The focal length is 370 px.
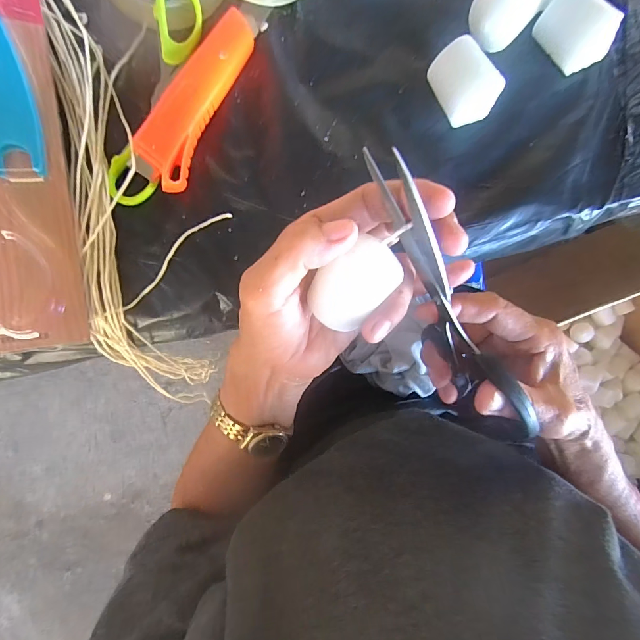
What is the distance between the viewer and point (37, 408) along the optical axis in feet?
3.214

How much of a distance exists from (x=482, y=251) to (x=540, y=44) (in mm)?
153

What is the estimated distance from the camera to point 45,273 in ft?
0.809

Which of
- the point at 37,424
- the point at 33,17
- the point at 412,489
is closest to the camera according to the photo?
the point at 412,489

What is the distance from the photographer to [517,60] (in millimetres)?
276

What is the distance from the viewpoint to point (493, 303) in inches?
8.09

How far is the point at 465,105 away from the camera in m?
0.257

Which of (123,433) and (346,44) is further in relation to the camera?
(123,433)

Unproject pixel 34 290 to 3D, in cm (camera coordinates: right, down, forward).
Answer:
(-18.6, -1.8, 24.5)

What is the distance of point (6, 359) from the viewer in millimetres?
273

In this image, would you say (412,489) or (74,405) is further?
(74,405)

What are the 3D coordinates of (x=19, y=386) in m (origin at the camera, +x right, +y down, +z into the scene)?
(-0.788, 0.178, 0.975)

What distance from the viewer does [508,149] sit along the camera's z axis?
27.5 cm

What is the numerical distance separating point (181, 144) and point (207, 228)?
5.7 cm

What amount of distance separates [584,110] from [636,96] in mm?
43

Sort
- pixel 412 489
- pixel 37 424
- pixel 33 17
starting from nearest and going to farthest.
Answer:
pixel 412 489 < pixel 33 17 < pixel 37 424

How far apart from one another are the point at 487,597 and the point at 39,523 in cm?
123.8

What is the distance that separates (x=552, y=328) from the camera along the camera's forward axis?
20.7 centimetres

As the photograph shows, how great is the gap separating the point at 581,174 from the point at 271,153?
231 millimetres

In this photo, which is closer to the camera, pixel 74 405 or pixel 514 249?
pixel 514 249

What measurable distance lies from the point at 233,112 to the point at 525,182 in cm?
22.1

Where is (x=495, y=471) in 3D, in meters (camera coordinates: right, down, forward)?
(0.119, 0.104, 0.241)

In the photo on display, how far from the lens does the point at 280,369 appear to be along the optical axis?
212 millimetres
